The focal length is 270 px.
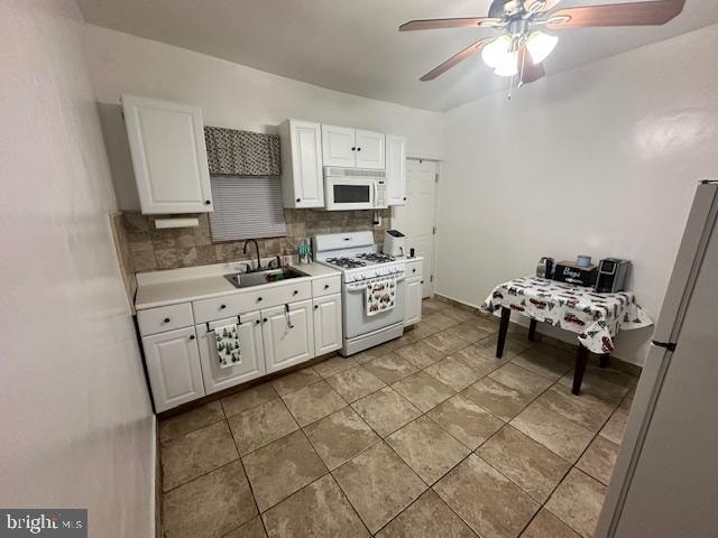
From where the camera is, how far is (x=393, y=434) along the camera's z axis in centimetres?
186

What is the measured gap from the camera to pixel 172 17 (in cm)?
177

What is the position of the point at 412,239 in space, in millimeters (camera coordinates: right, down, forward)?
(758, -423, 3912)

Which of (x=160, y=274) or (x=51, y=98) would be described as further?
(x=160, y=274)

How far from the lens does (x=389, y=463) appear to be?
1.66 m

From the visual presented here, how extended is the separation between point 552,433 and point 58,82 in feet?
10.3

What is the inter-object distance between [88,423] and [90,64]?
2.41 metres

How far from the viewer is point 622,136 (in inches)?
91.4

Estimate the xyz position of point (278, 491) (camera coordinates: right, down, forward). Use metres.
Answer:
(-0.44, 1.22, 1.51)

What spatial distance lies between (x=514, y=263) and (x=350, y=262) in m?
1.95

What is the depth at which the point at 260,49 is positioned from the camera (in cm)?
214

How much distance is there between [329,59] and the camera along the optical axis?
7.54 ft

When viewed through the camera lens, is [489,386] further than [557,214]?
No

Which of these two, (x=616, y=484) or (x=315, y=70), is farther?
(x=315, y=70)

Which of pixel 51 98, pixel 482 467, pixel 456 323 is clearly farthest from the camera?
pixel 456 323

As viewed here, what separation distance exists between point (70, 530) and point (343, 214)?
2.92m

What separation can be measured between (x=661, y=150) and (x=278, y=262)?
3.36 m

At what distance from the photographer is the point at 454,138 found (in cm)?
364

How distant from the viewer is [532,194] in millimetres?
2973

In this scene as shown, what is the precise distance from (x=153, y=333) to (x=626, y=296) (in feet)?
11.9

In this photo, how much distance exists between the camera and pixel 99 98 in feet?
6.27

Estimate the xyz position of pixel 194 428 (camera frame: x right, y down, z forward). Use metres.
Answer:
(-1.15, 1.12, 1.92)

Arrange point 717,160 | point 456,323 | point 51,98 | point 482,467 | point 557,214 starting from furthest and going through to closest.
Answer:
1. point 456,323
2. point 557,214
3. point 717,160
4. point 482,467
5. point 51,98
